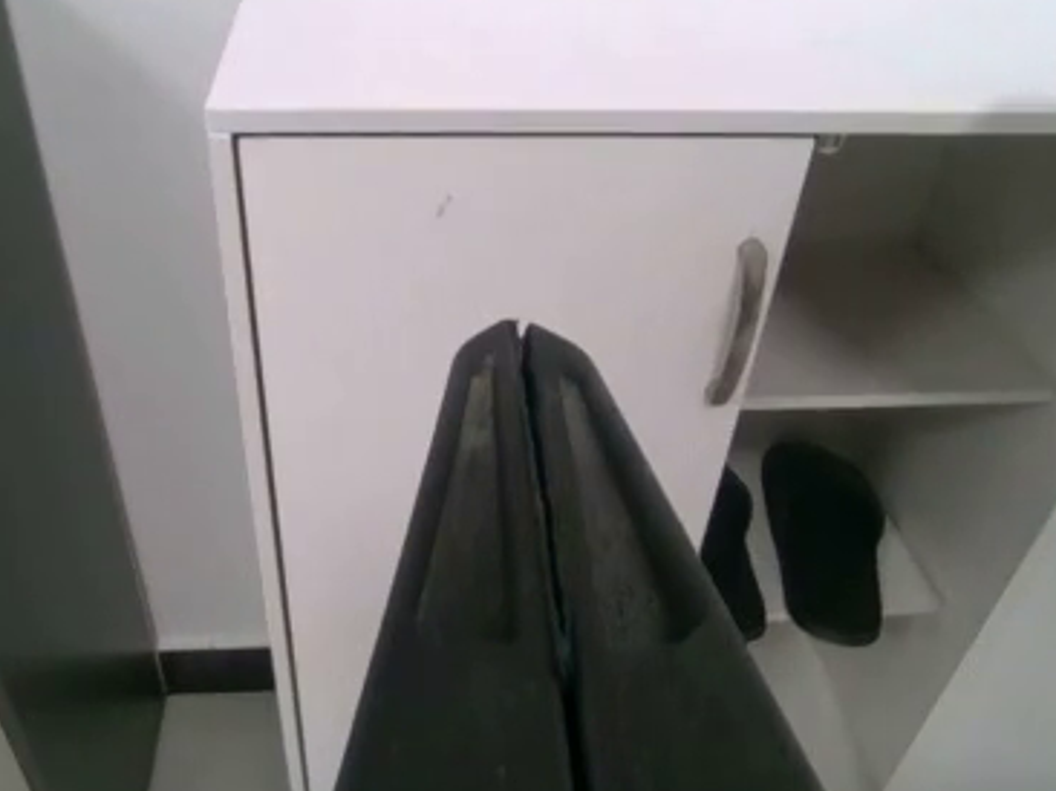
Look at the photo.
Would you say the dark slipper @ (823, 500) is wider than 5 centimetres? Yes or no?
yes

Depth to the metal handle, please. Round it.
47 centimetres

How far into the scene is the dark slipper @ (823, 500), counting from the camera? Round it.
81 centimetres

